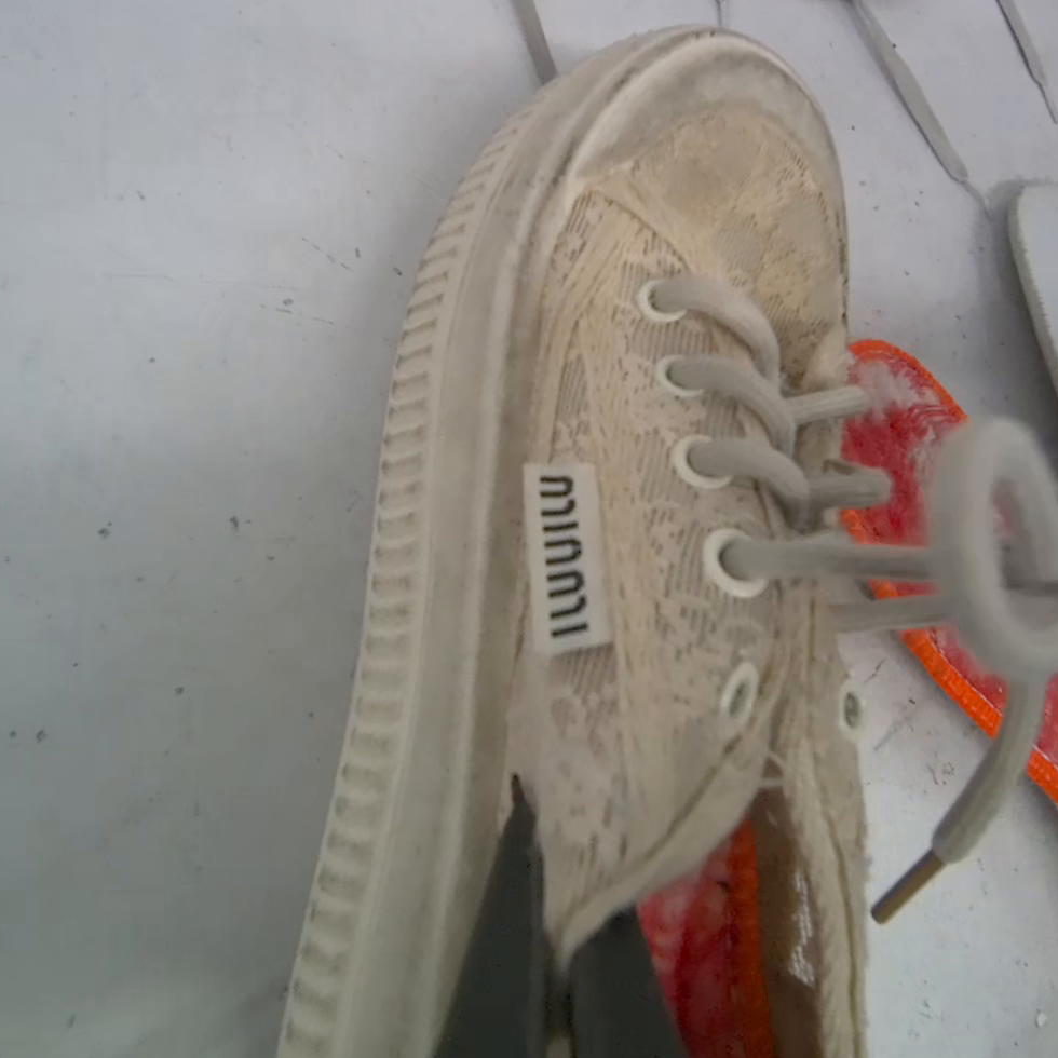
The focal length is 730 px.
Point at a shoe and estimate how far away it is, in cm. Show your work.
Position in the image: (635, 258)
Endpoints: (574, 951), (617, 45)
Size in pixels = √((617 − 574)² + (951 − 45)²) = 907 px
True size ≈ 13.8 cm
Distance = focal length × true size / size in pixels = 730 × 13.8 / 907 = 11.1 cm
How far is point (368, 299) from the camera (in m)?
0.174
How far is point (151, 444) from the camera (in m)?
0.150
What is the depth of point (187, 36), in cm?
17.3
